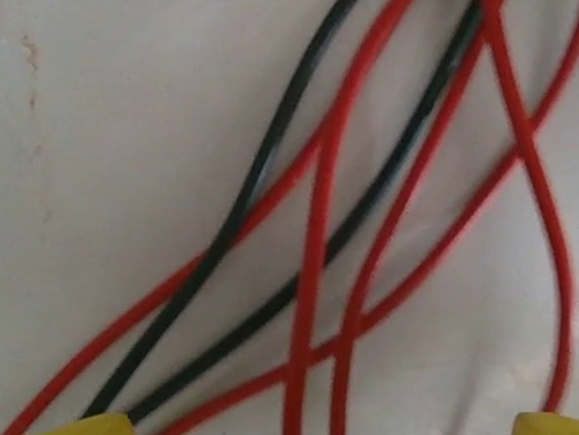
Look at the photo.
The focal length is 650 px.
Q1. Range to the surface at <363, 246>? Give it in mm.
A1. Roughly 127 mm from the viewpoint.

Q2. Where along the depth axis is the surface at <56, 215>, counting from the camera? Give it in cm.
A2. Roughly 12.4 cm.

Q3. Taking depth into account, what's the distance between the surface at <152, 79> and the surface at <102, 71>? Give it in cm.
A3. About 0.9 cm.

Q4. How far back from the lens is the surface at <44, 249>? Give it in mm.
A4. Its depth is about 125 mm.

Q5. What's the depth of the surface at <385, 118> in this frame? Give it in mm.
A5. Maybe 124 mm.

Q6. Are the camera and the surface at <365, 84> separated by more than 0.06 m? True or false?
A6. true

